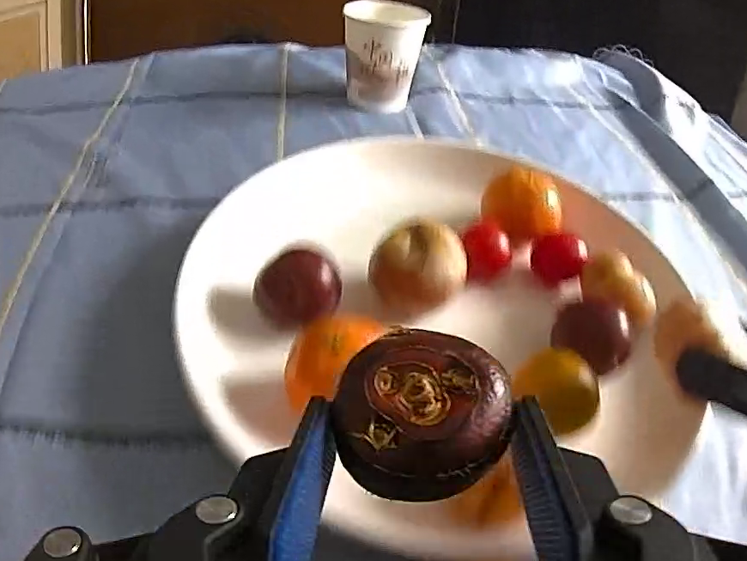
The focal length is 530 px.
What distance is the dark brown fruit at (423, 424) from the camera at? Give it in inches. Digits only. 4.3
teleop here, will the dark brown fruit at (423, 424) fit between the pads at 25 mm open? nope
